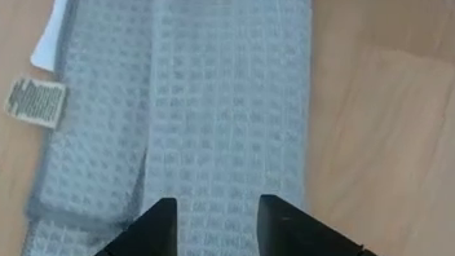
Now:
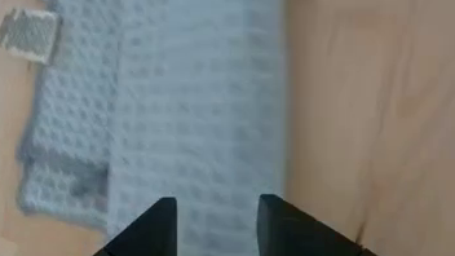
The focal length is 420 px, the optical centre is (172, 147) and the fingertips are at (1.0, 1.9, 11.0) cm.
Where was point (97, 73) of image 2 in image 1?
[104, 137]
